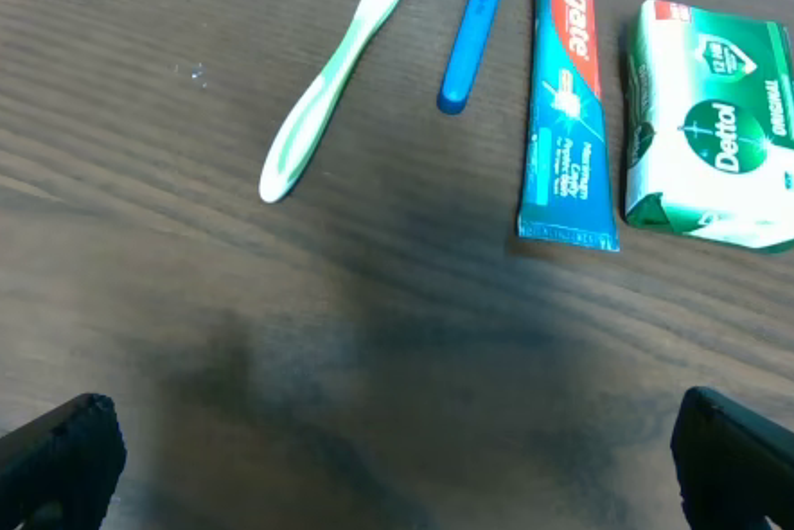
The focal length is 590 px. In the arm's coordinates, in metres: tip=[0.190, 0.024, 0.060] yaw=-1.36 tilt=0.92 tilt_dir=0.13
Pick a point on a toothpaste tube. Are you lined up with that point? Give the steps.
Toothpaste tube: at (564, 212)
Where the gripper would land, going straight down: (348, 455)
Offset right in the picture ≈ 0.066 m
Offset up in the picture ≈ 0.073 m
Picture right, in the arm's axes = (cos(yaw), sin(yaw)) = (cos(-1.36), sin(-1.36)) = (0.209, -0.978)
Picture up, in the arm's axes = (-sin(yaw), cos(yaw)) = (0.978, 0.209)
Move = offset right × picture right + offset up × picture up = 0.066 × (0.209, -0.978) + 0.073 × (0.978, 0.209) = (0.085, -0.049) m
Goal = tip + move = (0.190, 0.024) + (0.085, -0.049) = (0.275, -0.025) m
Distance to move = √(0.085² + (-0.049)²) = 0.098 m
Lined up (within 0.02 m)? 0.098 ≥ 0.02, so no
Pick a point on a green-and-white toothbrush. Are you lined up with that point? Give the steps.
Green-and-white toothbrush: at (300, 132)
Where the gripper would land, going straight down: (348, 455)
Offset right in the picture ≈ -0.020 m
Offset up in the picture ≈ 0.096 m
Picture right, in the arm's axes = (cos(yaw), sin(yaw)) = (cos(-1.36), sin(-1.36)) = (0.209, -0.978)
Picture up, in the arm's axes = (-sin(yaw), cos(yaw)) = (0.978, 0.209)
Move = offset right × picture right + offset up × picture up = -0.020 × (0.209, -0.978) + 0.096 × (0.978, 0.209) = (0.090, 0.040) m
Goal = tip + move = (0.190, 0.024) + (0.090, 0.040) = (0.280, 0.064) m
Distance to move = √(0.090² + 0.040²) = 0.098 m
Lined up (within 0.02 m)? 0.098 ≥ 0.02, so no
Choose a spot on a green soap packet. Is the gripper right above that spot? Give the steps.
Green soap packet: at (721, 166)
Where the gripper would land, going straight down: (348, 455)
Offset right in the picture ≈ 0.112 m
Offset up in the picture ≈ 0.084 m
Picture right, in the arm's axes = (cos(yaw), sin(yaw)) = (cos(-1.36), sin(-1.36)) = (0.209, -0.978)
Picture up, in the arm's axes = (-sin(yaw), cos(yaw)) = (0.978, 0.209)
Move = offset right × picture right + offset up × picture up = 0.112 × (0.209, -0.978) + 0.084 × (0.978, 0.209) = (0.106, -0.092) m
Goal = tip + move = (0.190, 0.024) + (0.106, -0.092) = (0.296, -0.068) m
Distance to move = √(0.106² + (-0.092)²) = 0.140 m
Lined up (within 0.02 m)? 0.140 ≥ 0.02, so no
